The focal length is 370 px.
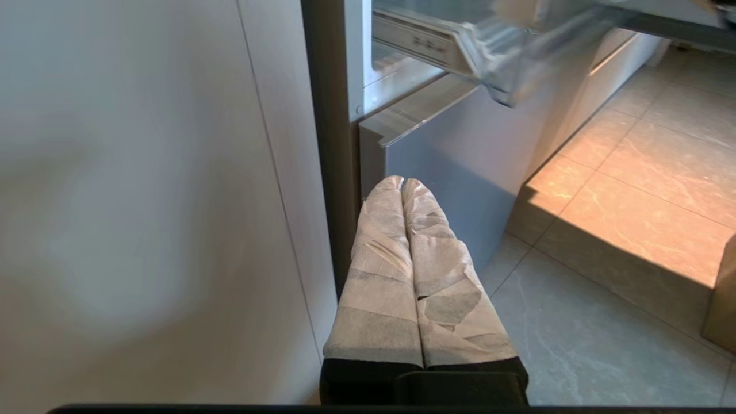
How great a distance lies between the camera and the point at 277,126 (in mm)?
401

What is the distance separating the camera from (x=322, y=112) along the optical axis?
0.471 m

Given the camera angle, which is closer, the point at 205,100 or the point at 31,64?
the point at 31,64

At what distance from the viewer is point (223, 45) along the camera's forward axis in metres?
0.312

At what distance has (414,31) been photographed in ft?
1.358

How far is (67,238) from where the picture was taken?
29.7cm

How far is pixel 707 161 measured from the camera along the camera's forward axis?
63.10 inches

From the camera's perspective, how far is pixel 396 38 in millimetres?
437

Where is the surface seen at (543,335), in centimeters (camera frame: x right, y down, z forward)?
(51.0, 36.3, 108.3)

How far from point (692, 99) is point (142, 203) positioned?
255.0 cm

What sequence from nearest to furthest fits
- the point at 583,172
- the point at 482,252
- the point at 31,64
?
the point at 31,64, the point at 482,252, the point at 583,172

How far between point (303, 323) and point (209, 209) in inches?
13.59

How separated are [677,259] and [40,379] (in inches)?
64.02

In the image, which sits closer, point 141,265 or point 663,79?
point 141,265

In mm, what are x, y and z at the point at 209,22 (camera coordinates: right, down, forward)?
(-124, -148, 294)

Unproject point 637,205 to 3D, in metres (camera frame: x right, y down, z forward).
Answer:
(1.037, -0.019, 1.433)

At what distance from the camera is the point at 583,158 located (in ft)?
5.360

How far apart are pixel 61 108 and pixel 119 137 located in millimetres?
41

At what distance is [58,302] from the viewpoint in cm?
31.6

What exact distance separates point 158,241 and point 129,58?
0.170 metres

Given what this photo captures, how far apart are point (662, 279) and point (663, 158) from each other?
2.301 ft

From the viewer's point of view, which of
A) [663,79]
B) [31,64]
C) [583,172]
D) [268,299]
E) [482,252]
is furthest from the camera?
[663,79]
